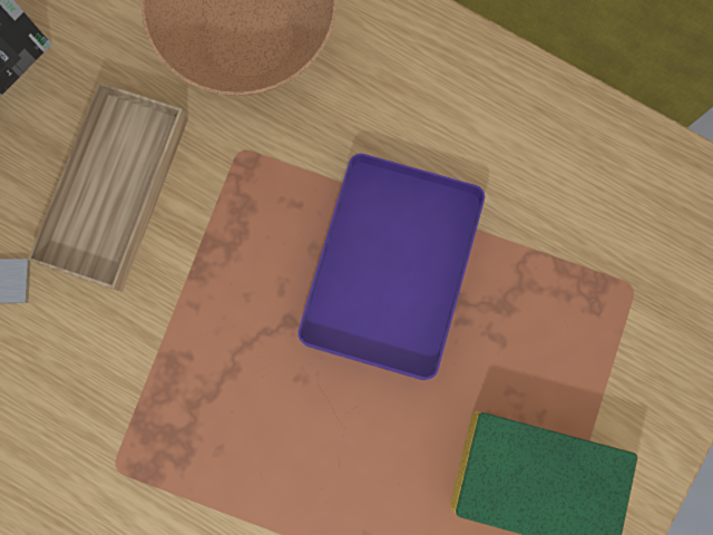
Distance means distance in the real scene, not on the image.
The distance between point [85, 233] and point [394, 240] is 21 centimetres.
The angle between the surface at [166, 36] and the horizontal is 59°.
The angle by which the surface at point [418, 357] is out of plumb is 90°.
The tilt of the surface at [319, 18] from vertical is 32°.
